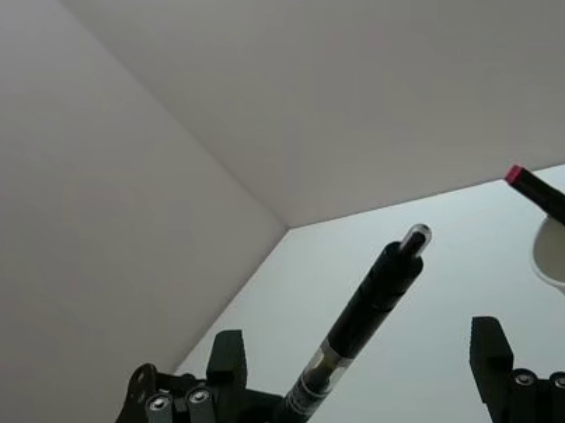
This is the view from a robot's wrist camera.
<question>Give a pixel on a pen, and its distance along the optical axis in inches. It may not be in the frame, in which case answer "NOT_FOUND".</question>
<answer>(x=355, y=331), 6.8 inches</answer>
